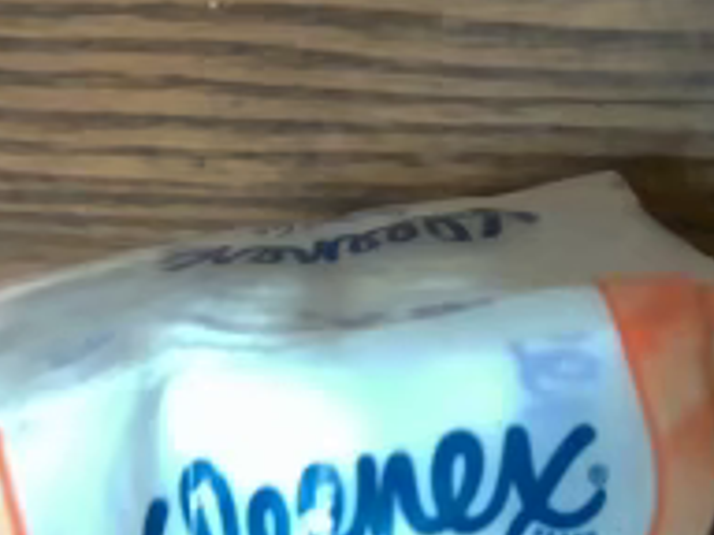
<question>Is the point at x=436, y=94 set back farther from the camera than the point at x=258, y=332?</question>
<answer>yes</answer>
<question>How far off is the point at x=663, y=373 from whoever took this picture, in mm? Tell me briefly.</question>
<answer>Around 74 mm.</answer>
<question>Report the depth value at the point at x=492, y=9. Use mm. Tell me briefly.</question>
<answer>Roughly 114 mm from the viewpoint.</answer>
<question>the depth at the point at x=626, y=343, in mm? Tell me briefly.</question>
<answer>Close to 73 mm.</answer>
